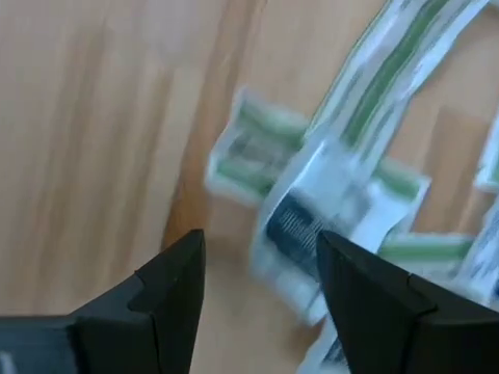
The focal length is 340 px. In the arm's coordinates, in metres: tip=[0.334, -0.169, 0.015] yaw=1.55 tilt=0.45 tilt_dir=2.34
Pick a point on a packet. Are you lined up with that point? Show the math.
Packet: at (299, 224)
Spot straight below the gripper: (264, 248)
Error right in the image: about 0.013 m
Error up in the image: about 0.007 m
Image right, in the arm's axes = (cos(yaw), sin(yaw)) = (cos(1.55), sin(1.55)) = (0.021, 1.000)
Image up, in the arm's axes = (-sin(yaw), cos(yaw)) = (-1.000, 0.021)
Move = error right * image right + error up * image up = 0.013 * (0.021, 1.000) + 0.007 * (-1.000, 0.021) = (-0.007, 0.013) m
New position = tip + move = (0.334, -0.169) + (-0.007, 0.013) = (0.327, -0.156) m
Distance to move = sqrt((-0.007)^2 + 0.013^2) = 0.015 m
Lined up (within 0.02 m)? 0.015 < 0.02, so yes
